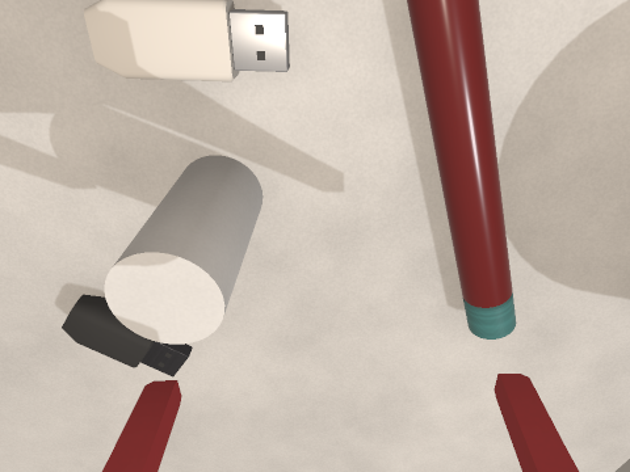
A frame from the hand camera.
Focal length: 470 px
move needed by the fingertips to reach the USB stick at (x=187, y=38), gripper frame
Left by 3.1 cm; up by 5.4 cm; forward by 4.6 cm
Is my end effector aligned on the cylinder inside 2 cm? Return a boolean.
False
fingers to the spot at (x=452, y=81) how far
6.6 cm
